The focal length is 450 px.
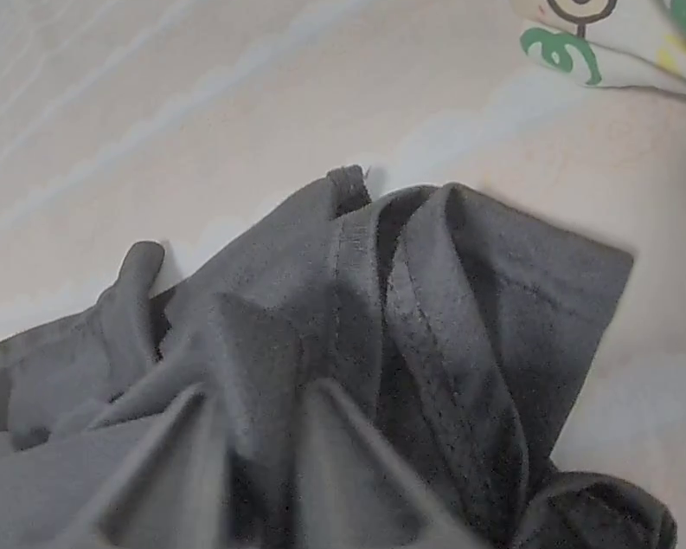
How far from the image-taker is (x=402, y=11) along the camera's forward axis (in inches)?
5.42

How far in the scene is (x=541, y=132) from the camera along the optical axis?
0.366ft

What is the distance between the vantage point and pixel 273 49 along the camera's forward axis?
0.166m

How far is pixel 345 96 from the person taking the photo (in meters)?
0.145

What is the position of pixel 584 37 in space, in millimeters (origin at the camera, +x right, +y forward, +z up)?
(57, 88, 49)

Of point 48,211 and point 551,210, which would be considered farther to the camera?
point 48,211

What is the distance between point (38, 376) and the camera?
7.01 inches

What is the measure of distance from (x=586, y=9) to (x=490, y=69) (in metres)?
0.037

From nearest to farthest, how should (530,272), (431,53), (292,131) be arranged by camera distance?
(530,272) < (431,53) < (292,131)

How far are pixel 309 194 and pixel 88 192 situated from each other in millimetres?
164

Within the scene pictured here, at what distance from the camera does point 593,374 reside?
0.325ft

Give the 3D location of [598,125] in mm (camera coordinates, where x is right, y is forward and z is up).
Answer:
(66, 104, 33)

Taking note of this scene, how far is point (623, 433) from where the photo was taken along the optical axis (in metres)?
0.095

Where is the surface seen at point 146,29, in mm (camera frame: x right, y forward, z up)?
(-117, 226, 146)

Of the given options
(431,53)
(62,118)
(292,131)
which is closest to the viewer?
(431,53)

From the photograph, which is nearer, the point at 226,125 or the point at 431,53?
the point at 431,53

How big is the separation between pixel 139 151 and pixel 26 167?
0.157 m

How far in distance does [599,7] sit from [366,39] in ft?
0.270

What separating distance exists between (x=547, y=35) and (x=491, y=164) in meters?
0.036

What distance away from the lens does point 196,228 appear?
0.170 metres

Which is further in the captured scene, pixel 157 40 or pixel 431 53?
pixel 157 40

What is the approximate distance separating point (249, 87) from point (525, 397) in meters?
0.146

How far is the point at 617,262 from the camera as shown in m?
0.094
